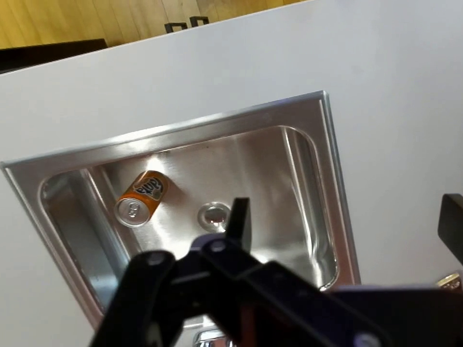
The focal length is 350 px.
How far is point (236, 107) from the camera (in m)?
0.478
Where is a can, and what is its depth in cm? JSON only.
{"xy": [137, 204], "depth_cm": 54.5}
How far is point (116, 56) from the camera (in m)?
0.451
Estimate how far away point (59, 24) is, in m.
1.277
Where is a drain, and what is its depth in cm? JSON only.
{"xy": [212, 217], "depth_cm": 68.3}
